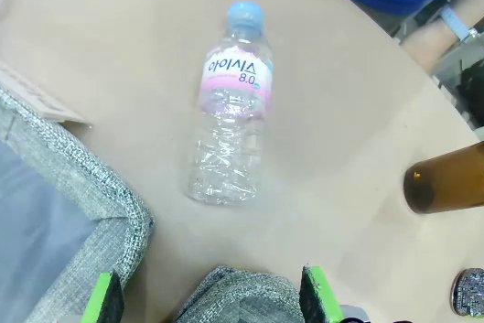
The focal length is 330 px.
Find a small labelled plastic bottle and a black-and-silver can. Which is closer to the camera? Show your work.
Small labelled plastic bottle: at (231, 102), depth ≈ 22.8 cm
Black-and-silver can: at (474, 292), depth ≈ 26.6 cm
Depths: 22.8 < 26.6
Closer: small labelled plastic bottle
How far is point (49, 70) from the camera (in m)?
0.260
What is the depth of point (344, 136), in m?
0.291
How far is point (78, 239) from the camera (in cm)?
23.9
